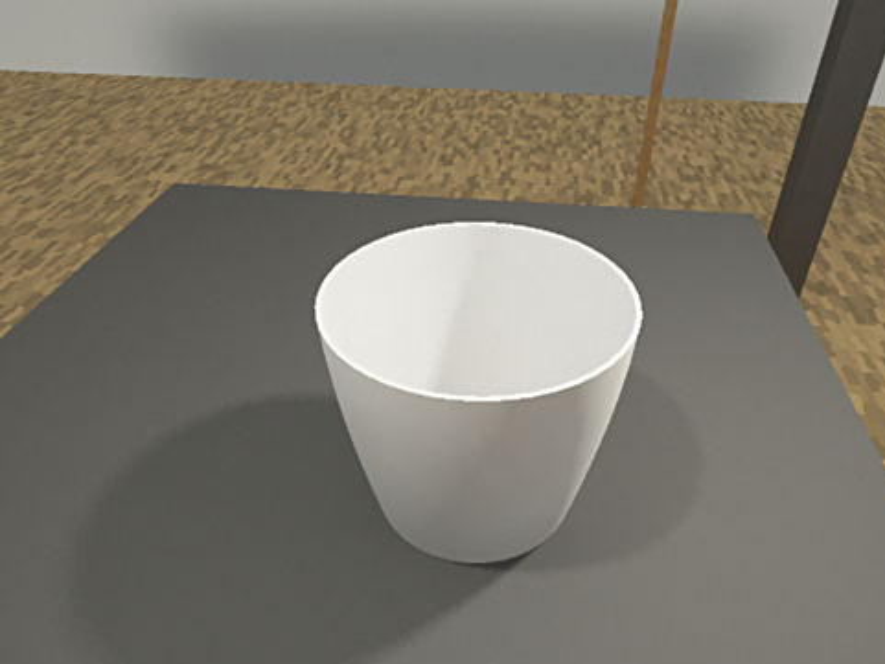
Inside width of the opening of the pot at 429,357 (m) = 0.234
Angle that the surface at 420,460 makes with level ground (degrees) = 82
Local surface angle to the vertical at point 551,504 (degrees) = 11
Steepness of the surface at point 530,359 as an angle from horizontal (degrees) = 80
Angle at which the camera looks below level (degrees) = 35
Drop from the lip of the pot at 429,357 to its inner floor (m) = 0.198
